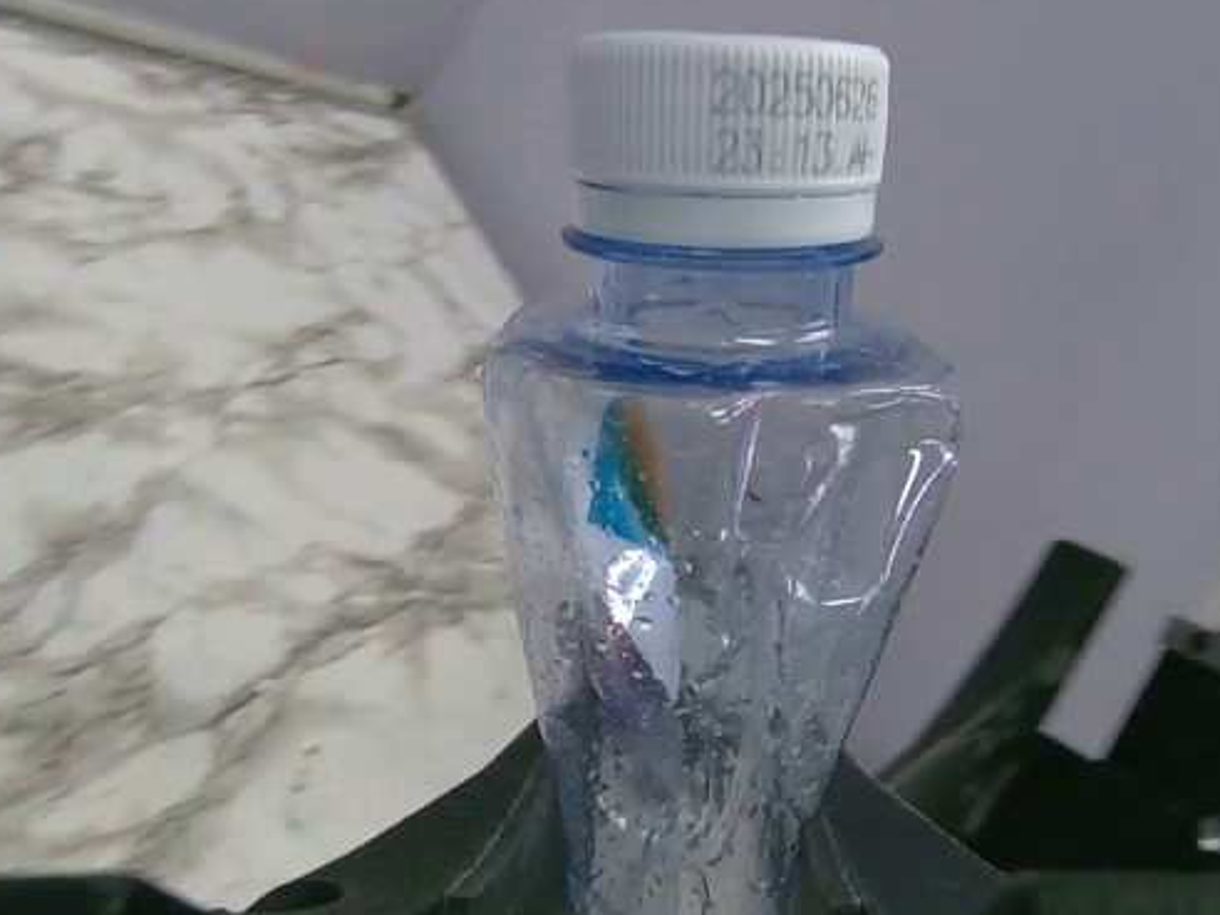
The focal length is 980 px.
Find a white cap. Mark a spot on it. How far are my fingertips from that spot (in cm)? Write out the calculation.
Where the fingertips would meet: at (685, 715), depth ≈ 14.9 cm
White cap: at (712, 140), depth ≈ 8.8 cm
Ahead = object depth - fingertip depth = 8.8 - 14.9 = -6.1 cm
Right of the fingertips ≈ 0.5 cm
Down from the fingertips ≈ -6.0 cm
Straight-line distance = sqrt(ahead^2 + right^2 + down^2) = sqrt((-6.1)^2 + 0.5^2 + (-6.0)^2) = 8.6 cm
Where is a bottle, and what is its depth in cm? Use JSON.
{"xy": [725, 450], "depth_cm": 9.5}
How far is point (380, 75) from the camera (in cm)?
77.7
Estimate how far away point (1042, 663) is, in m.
0.247
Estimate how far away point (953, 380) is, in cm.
68.5
